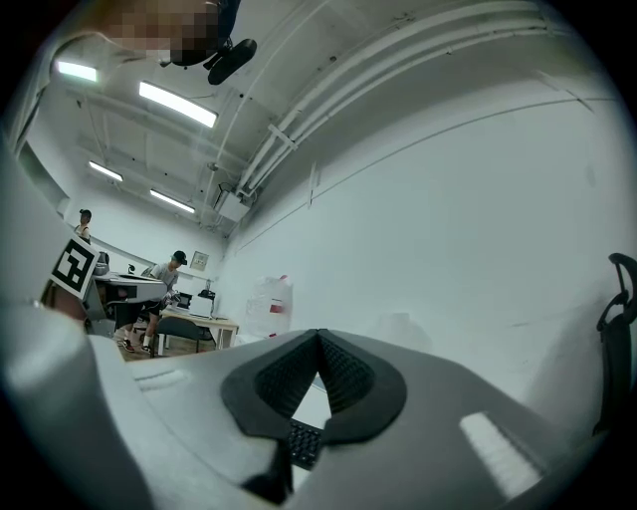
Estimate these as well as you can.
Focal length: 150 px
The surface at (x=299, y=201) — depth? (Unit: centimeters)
167.6 cm

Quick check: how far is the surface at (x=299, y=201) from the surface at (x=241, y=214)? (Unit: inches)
85.2 in

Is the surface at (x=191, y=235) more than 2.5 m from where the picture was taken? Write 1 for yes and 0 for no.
1

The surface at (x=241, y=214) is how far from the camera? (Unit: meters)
3.165 m

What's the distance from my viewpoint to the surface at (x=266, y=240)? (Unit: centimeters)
204.2 cm

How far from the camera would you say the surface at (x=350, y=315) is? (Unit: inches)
30.2 in

